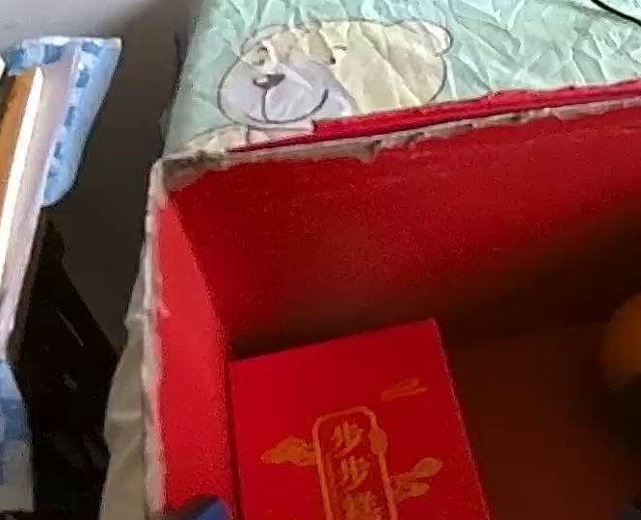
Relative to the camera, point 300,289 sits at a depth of 265 mm.
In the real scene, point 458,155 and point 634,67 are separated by 284 mm, point to point.
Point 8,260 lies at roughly 394 mm from the camera.
